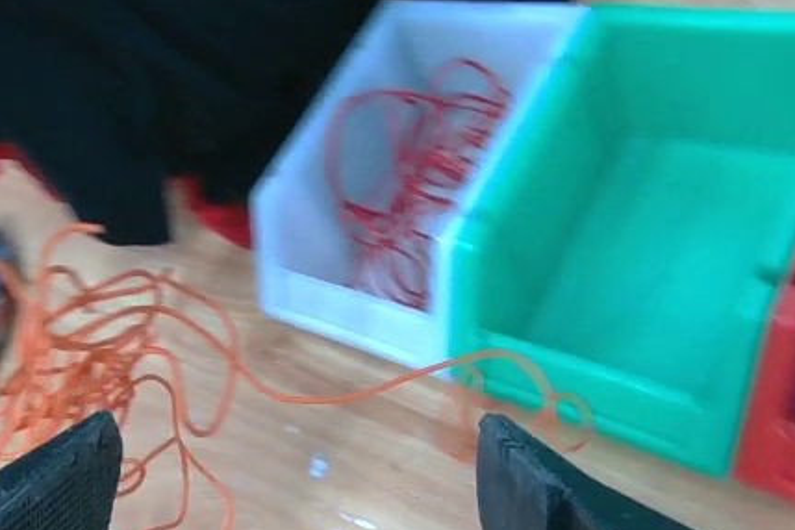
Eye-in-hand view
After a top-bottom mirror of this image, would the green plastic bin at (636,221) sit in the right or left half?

right

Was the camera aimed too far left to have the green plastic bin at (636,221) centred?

yes

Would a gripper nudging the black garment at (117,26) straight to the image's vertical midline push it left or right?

right

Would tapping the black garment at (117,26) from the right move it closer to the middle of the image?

no

